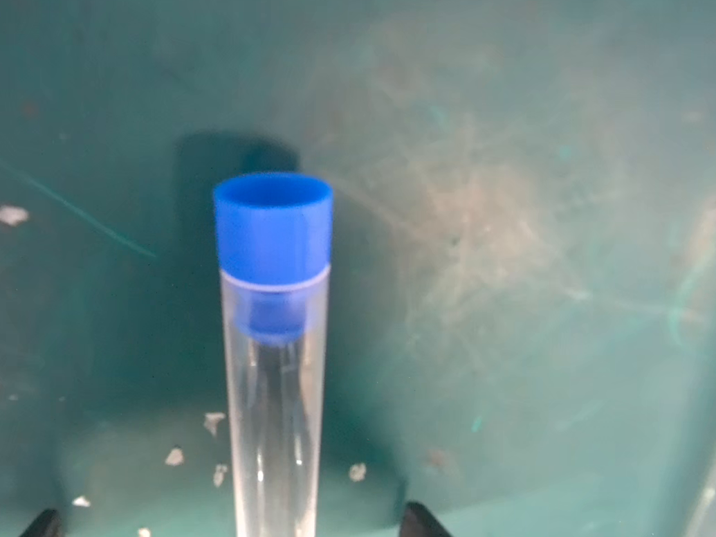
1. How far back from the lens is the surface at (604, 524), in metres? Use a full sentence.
The surface at (604, 524) appears at a camera distance of 0.124 metres.
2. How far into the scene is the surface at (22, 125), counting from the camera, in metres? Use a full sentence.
Seen from the camera, the surface at (22, 125) lies at a depth of 0.055 metres.
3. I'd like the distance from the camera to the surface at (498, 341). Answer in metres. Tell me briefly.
The depth at the surface at (498, 341) is 0.092 metres.
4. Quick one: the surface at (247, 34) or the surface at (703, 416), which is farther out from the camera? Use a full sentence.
Of the surface at (703, 416) and the surface at (247, 34), the one sitting further away is the surface at (703, 416).
